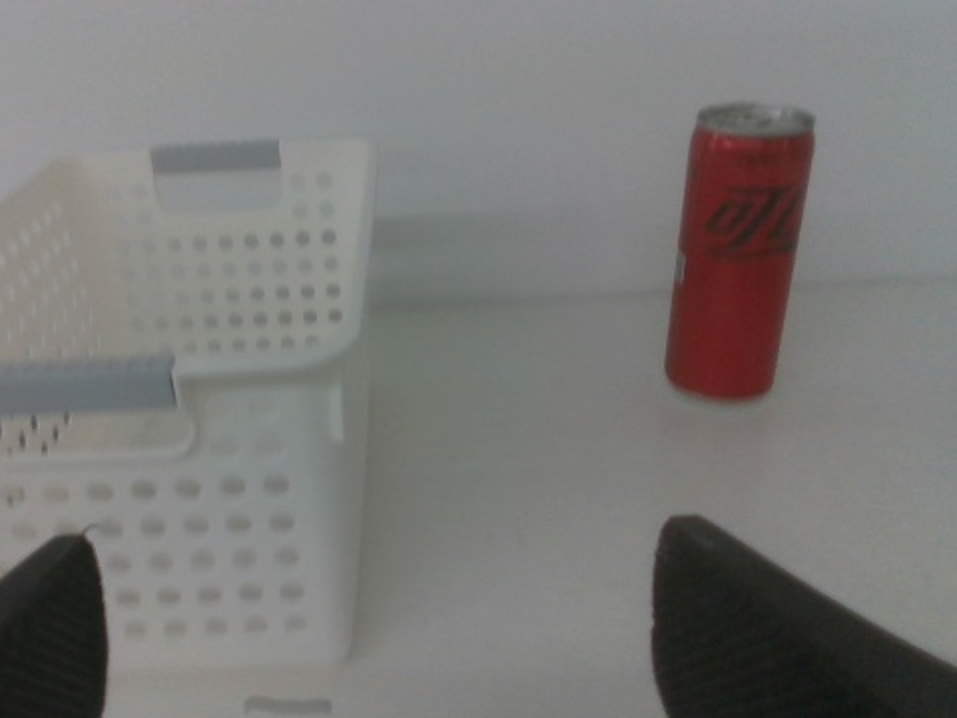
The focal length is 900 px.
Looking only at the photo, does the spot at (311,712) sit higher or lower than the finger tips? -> lower
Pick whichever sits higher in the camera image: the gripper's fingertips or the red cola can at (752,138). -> the red cola can at (752,138)
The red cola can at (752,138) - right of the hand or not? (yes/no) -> yes
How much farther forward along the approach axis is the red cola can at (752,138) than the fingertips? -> 32.1 centimetres
